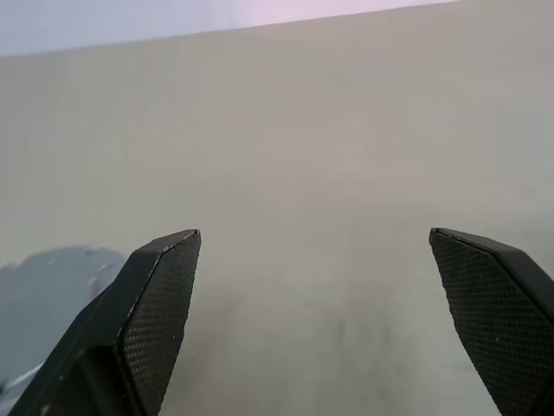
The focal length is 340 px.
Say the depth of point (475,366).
7.9 cm
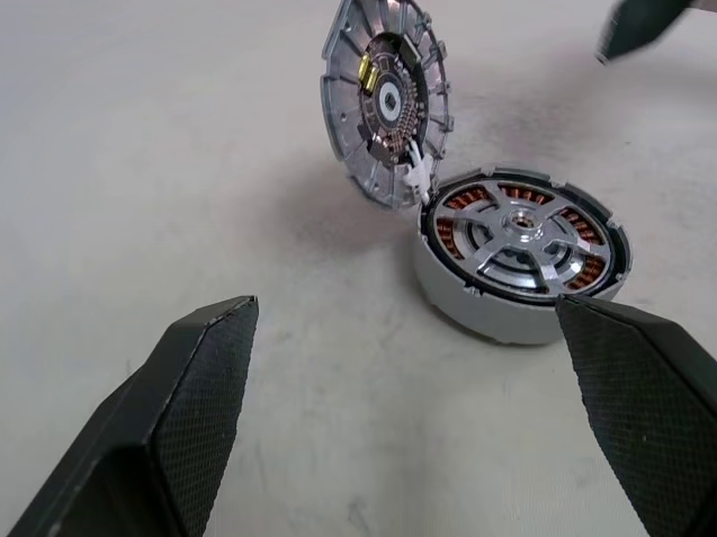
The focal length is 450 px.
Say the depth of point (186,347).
7.0 cm
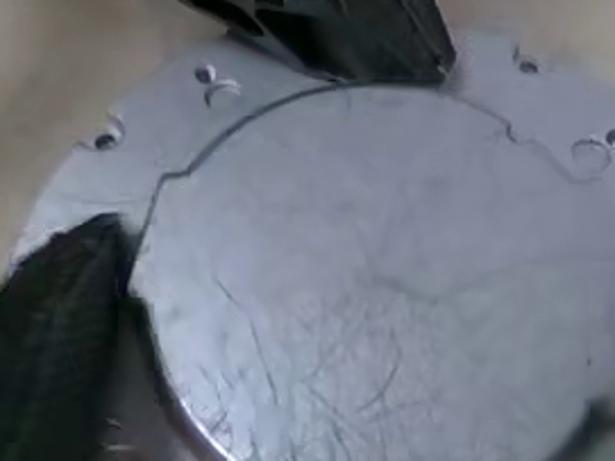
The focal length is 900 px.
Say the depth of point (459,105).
10.6 cm
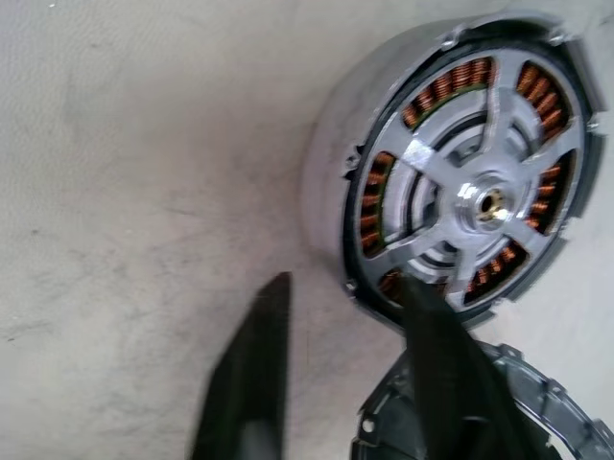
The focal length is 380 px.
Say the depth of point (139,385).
12.0 cm
